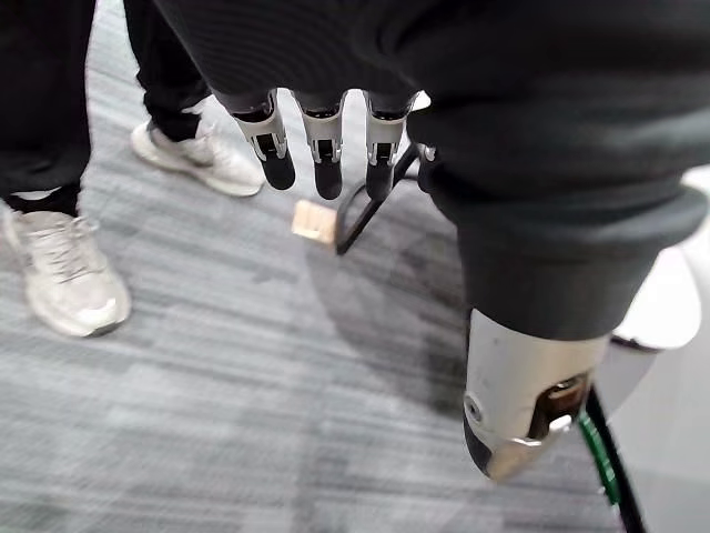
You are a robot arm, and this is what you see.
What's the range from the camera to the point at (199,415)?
55.9 cm
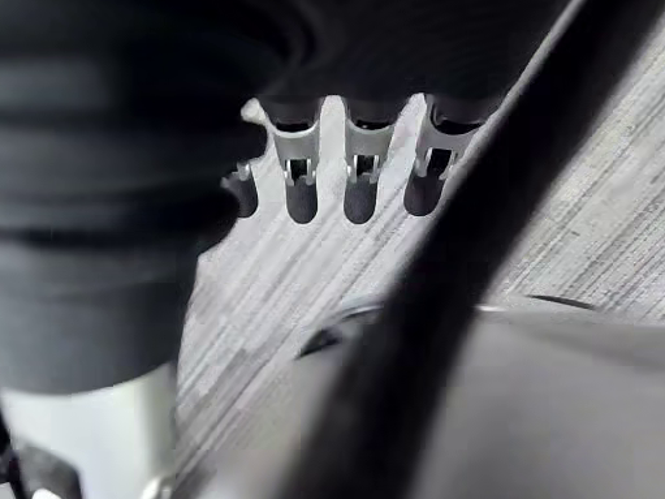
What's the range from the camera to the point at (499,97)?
9.6 cm
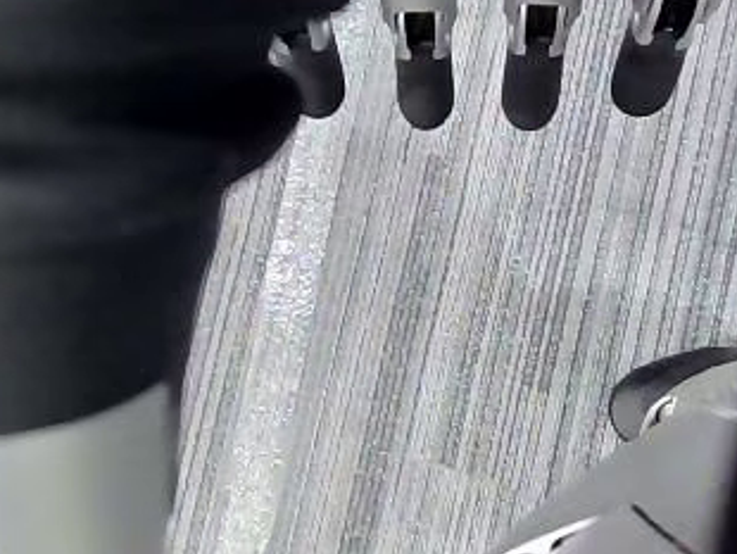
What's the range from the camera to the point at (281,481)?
67.8 cm
